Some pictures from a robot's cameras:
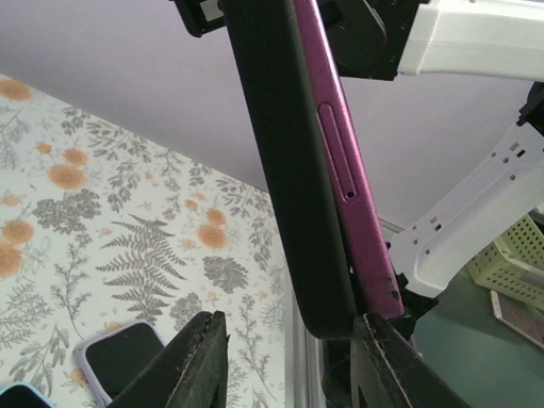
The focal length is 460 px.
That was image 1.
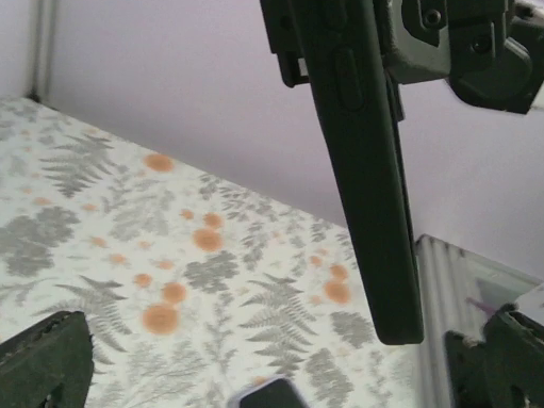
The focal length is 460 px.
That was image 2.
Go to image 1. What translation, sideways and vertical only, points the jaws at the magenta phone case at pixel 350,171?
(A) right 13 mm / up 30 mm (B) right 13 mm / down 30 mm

(A)

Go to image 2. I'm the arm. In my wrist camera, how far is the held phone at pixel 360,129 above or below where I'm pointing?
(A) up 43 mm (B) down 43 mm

(A)

